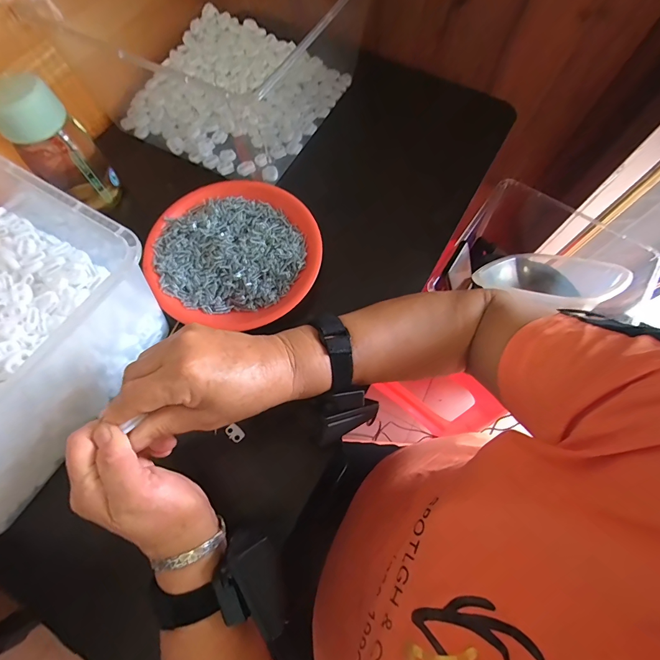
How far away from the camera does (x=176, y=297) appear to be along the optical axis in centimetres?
38.0

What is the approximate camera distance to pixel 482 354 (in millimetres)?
320

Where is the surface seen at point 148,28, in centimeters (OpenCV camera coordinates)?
(-25.8, -42.9, 49.9)

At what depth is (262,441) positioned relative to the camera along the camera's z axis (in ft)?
1.296

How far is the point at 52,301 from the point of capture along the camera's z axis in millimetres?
308

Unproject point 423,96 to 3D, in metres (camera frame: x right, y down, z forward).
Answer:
(0.156, -0.390, 0.596)

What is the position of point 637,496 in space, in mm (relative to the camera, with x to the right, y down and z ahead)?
(148, 80, 171)

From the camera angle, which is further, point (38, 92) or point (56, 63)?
point (56, 63)

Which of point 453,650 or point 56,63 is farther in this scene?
point 56,63

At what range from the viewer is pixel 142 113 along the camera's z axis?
1.602 feet

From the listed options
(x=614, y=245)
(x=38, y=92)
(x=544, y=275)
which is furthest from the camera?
(x=544, y=275)

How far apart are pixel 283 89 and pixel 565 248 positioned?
599 mm

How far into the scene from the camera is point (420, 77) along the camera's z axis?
580 mm

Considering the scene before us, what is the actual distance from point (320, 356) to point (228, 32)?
0.546m

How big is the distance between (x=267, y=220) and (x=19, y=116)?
25.1 cm

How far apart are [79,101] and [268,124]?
248 mm

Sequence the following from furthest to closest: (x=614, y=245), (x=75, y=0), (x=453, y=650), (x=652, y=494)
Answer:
1. (x=614, y=245)
2. (x=75, y=0)
3. (x=453, y=650)
4. (x=652, y=494)

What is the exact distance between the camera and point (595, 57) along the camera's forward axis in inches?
21.67

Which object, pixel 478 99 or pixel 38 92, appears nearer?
pixel 38 92

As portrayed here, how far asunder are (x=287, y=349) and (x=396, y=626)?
205 millimetres

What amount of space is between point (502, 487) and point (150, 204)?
48.9 centimetres

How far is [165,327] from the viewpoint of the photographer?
0.370 m

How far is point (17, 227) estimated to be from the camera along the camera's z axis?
361 millimetres
